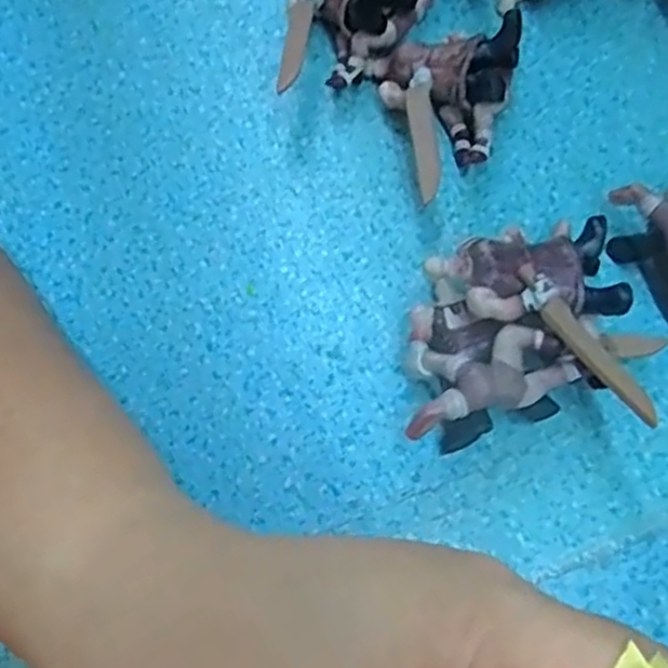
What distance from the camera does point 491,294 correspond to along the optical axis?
0.227 metres

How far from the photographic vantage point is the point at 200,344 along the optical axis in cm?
25.6

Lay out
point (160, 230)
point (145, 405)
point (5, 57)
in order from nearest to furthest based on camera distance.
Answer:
point (145, 405) → point (160, 230) → point (5, 57)

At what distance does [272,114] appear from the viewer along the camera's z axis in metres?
0.292

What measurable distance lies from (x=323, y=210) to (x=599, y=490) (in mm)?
136

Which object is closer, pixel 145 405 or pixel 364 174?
pixel 145 405

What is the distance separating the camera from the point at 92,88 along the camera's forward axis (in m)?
0.299

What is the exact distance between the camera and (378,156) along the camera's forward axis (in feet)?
0.931

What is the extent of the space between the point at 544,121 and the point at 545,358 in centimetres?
11.2

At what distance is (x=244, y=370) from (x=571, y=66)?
178mm

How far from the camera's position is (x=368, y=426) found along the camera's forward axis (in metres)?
0.244

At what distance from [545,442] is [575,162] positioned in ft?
0.361

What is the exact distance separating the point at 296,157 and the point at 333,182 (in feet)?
0.059

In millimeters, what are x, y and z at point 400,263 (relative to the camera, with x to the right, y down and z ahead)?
(24, -25, 266)

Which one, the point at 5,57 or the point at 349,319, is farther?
the point at 5,57

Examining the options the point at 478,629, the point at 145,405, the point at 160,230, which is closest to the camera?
the point at 478,629

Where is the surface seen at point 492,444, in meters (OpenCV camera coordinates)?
(0.051, 0.036, 0.240)

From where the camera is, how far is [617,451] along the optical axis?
0.237 meters

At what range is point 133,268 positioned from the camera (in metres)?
0.269

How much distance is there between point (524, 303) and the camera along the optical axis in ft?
0.741

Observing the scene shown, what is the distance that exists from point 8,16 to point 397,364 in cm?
21.8

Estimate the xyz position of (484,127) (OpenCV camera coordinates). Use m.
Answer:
(0.055, -0.075, 0.269)

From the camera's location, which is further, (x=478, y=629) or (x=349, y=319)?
(x=349, y=319)
